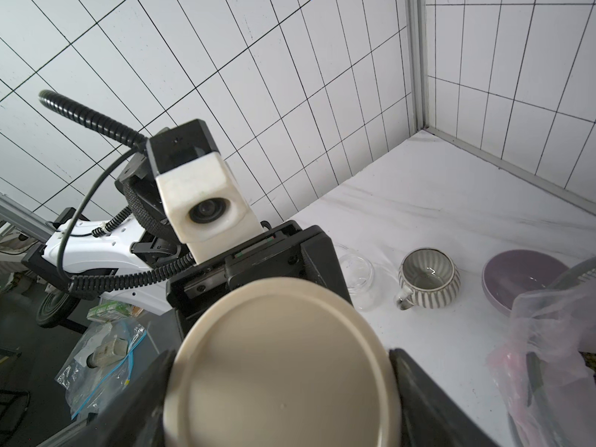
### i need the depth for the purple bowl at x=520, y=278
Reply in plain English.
From where the picture was taken, the purple bowl at x=520, y=278 is about 0.473 m away.

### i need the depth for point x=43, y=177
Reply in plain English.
From where the picture was taken, point x=43, y=177 is about 0.522 m away.

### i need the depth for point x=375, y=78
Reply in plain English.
From where the picture was taken, point x=375, y=78 is about 0.702 m away.

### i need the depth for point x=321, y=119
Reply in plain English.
From where the picture was taken, point x=321, y=119 is about 0.711 m away.

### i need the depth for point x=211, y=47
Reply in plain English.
From where the picture was taken, point x=211, y=47 is about 0.518 m away.

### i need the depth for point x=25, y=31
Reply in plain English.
From where the picture was taken, point x=25, y=31 is about 0.395 m away.

